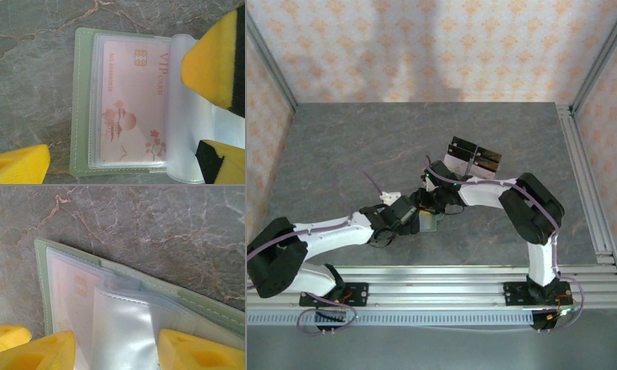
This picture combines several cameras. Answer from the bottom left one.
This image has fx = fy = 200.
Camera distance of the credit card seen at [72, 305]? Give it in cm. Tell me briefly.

12.7cm, roughly.

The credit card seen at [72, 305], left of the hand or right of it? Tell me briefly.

Easy: left.

